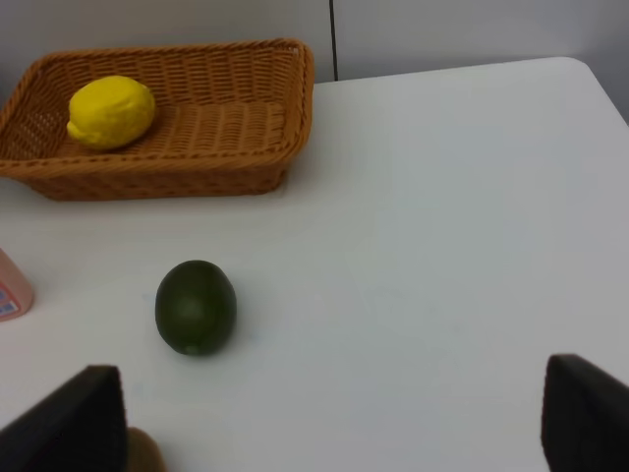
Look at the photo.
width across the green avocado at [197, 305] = 6 centimeters
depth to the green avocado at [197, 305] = 41 centimeters
